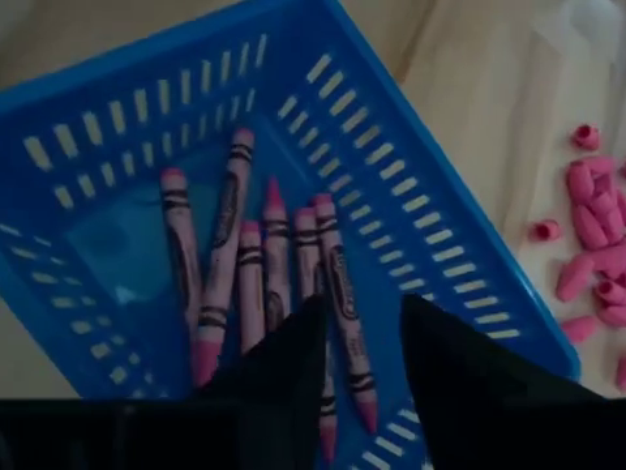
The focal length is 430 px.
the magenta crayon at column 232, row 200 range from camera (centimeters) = 15.1
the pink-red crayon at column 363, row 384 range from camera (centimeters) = 15.6
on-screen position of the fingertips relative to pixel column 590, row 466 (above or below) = above
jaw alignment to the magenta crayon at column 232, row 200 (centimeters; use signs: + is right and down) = -4.3, -1.5
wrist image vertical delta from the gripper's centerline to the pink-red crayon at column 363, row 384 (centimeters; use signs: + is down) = +5.0
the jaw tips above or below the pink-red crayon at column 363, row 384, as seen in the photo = above
